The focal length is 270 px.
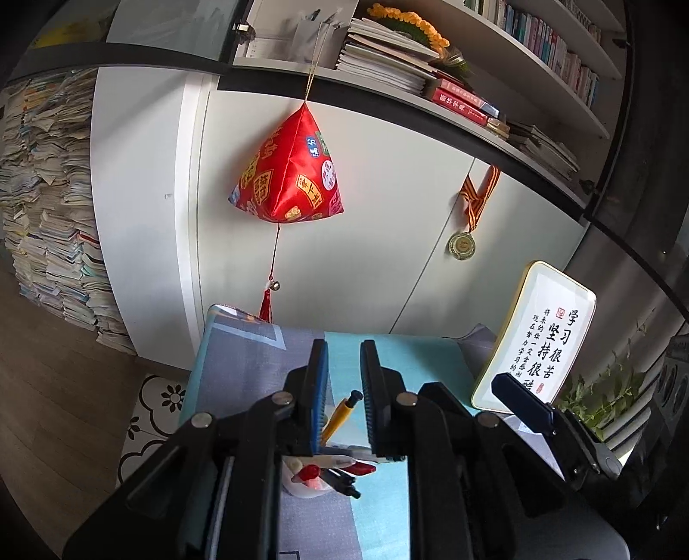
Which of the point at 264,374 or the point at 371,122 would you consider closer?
the point at 264,374

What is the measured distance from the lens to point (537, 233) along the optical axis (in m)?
0.574

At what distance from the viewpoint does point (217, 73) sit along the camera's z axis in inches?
11.72

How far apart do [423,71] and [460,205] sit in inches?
11.74

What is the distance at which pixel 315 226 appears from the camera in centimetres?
51.5

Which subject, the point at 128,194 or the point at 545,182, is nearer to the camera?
the point at 128,194

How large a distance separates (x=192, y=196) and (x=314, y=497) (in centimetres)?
52.9

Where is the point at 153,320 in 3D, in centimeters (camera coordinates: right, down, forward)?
(-50.3, 10.2, 55.0)

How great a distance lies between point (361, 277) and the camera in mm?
605

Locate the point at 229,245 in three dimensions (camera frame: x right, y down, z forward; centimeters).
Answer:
(-24.8, -7.6, 52.0)

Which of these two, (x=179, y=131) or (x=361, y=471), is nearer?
(x=361, y=471)

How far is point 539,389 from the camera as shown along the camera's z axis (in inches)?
13.08

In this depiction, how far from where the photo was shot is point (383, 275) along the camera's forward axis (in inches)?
23.90

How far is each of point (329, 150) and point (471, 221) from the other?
32.9cm

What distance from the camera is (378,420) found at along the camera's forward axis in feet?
0.235

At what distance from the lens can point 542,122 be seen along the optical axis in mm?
633

